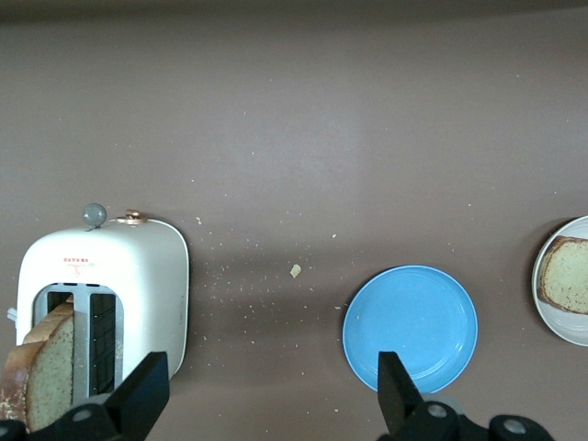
**Is the toaster at pixel [128, 276] on the gripper's right or left side?**
Left.

**If the hand keeps moving straight where it points, how far until the fingertips are level with the toaster at pixel [128, 276]?**
18.6 centimeters.

